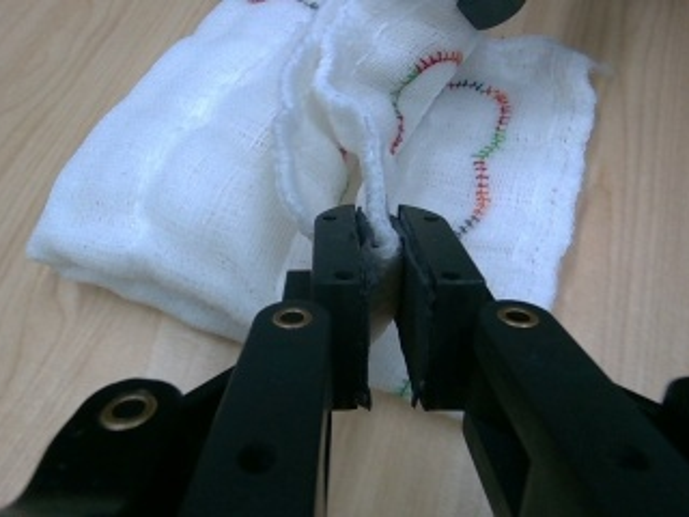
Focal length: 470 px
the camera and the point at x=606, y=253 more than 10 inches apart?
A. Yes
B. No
B.
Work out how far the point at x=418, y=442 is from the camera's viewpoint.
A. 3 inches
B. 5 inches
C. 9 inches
B.
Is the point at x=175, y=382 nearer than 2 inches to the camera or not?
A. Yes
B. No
B.
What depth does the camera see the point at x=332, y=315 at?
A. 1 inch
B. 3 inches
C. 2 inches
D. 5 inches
B.
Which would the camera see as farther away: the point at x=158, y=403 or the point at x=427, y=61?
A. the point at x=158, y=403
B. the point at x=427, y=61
B.
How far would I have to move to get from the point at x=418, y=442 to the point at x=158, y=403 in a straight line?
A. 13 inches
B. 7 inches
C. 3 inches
C.
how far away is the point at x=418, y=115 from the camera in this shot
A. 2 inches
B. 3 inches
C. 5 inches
C.
